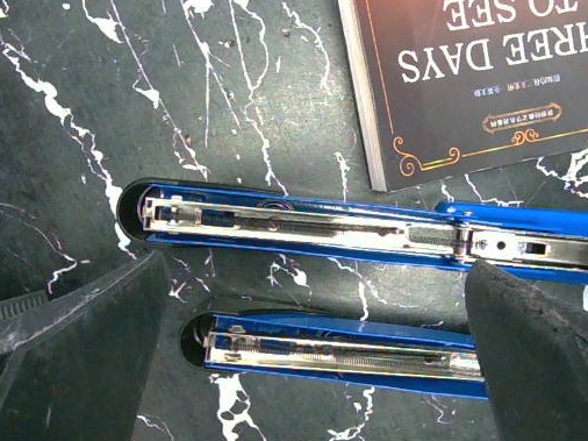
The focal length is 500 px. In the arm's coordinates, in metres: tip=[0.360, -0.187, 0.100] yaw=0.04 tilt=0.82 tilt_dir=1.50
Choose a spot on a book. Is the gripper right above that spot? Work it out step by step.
Book: at (495, 9)
Spot straight below the gripper: (298, 242)
Error right in the picture ~ 0.088 m
Error up in the picture ~ 0.100 m
Picture right, in the arm's axes = (cos(yaw), sin(yaw)) = (cos(0.04), sin(0.04)) = (0.999, 0.040)
Picture up, in the arm's axes = (-sin(yaw), cos(yaw)) = (-0.040, 0.999)
Move = error right * picture right + error up * picture up = 0.088 * (0.999, 0.040) + 0.100 * (-0.040, 0.999) = (0.084, 0.103) m
Goal = tip + move = (0.360, -0.187) + (0.084, 0.103) = (0.444, -0.084) m
Length of the move = sqrt(0.084**2 + 0.103**2) = 0.133 m
Lined up (within 0.02 m)? 0.133 >= 0.02, so no
